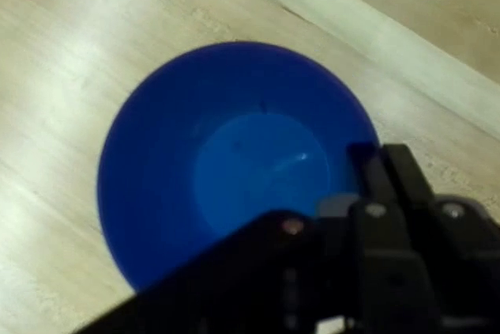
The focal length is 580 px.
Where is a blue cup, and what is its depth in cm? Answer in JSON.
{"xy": [260, 168], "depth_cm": 19.7}
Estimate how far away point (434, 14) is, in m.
0.333
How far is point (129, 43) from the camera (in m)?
0.344
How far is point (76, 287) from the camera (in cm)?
33.1
